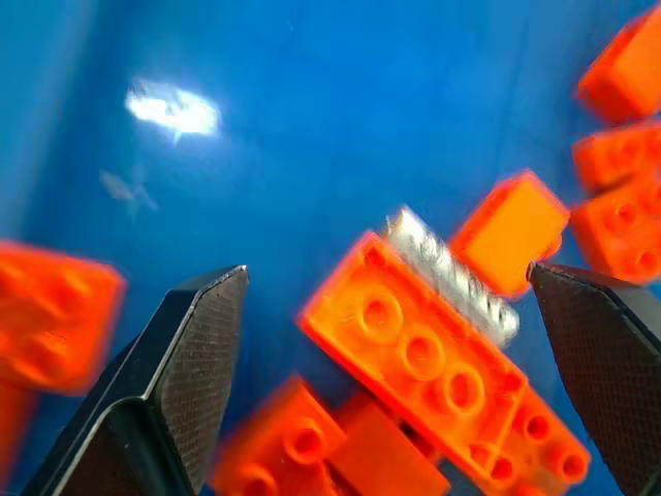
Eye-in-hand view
**Question:** Give me the range from the camera to the surface at (171, 370). Tell me briefly.
**Answer:** The surface at (171, 370) sits 0.06 m from the camera.

**Question:** Pick the nearer of the surface at (387, 321) and the surface at (593, 151). Use a full sentence.
**Answer:** The nearer to the camera, of the surface at (387, 321) and the surface at (593, 151), is the surface at (387, 321).

**Question:** what is distance of the surface at (453, 447) to the camera
Tell me briefly.
**Answer:** The surface at (453, 447) is at a depth of 0.10 m.

**Question:** I want to know how far the surface at (119, 314) is from the camera. Use a full sentence.
**Answer:** Along the camera's viewing axis, the surface at (119, 314) is 0.10 m out.

**Question:** The surface at (178, 191) — depth? Use a full sentence.
**Answer:** From the lens, the surface at (178, 191) is about 0.11 m away.

**Question:** Please report the distance between the lens and the surface at (407, 346). Use a full sentence.
**Answer:** In camera coordinates, the surface at (407, 346) has a depth of 0.10 m.

